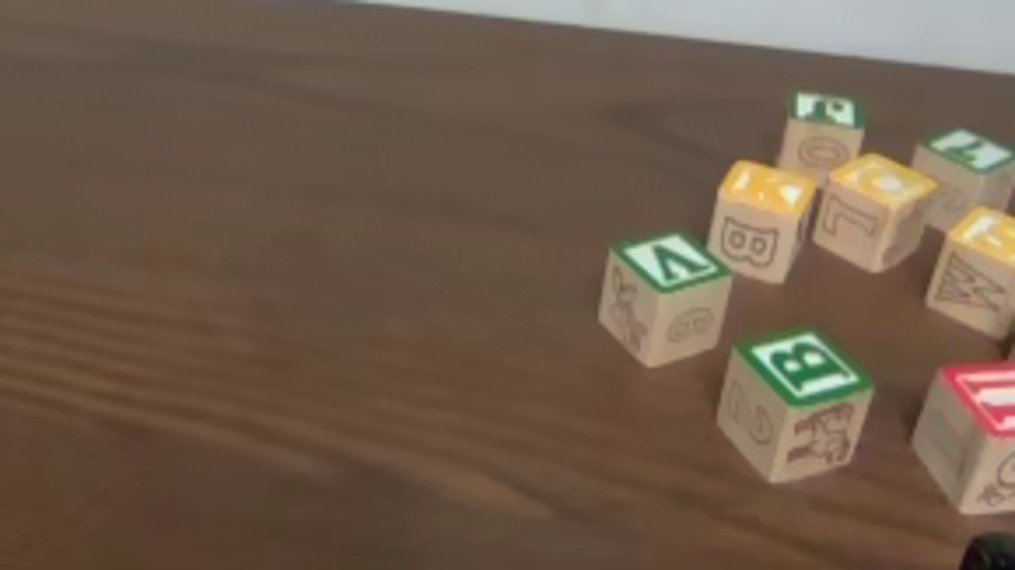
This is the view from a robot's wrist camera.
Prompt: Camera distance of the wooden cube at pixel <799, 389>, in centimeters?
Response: I'd say 32.0 cm.

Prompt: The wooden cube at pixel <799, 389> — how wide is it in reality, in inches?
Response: Close to 1.7 in.

